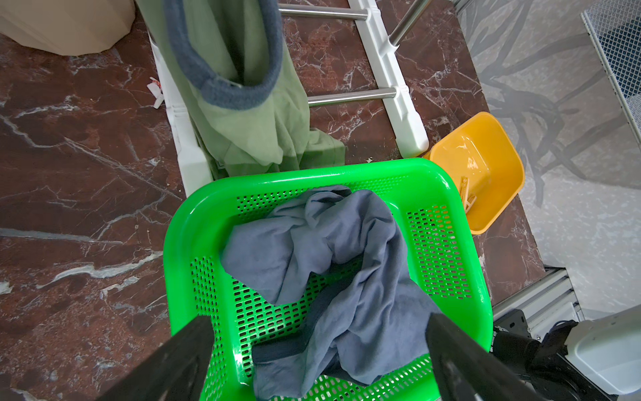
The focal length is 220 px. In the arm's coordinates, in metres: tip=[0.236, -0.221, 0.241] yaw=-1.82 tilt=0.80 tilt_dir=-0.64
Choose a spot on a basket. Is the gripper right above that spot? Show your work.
Basket: pixel (415, 187)
Going straight down, the gripper lands at: (260, 286)
Gap right in the image ~ 0.228 m
Gap up in the image ~ 0.132 m
Image right, in the arm's axes = (cos(yaw), sin(yaw)) = (cos(-1.82), sin(-1.82)) = (-0.247, -0.969)
Image up, in the arm's axes = (-sin(yaw), cos(yaw)) = (0.969, -0.247)
Move = gap right * image right + gap up * image up = 0.228 * (-0.247, -0.969) + 0.132 * (0.969, -0.247) = (0.072, -0.254) m
New position = tip + move = (0.236, -0.221) + (0.072, -0.254) = (0.308, -0.475) m
Distance to move = sqrt(0.072**2 + (-0.254)**2) = 0.264 m
Lined up (within 0.02 m)? 0.264 >= 0.02, so no
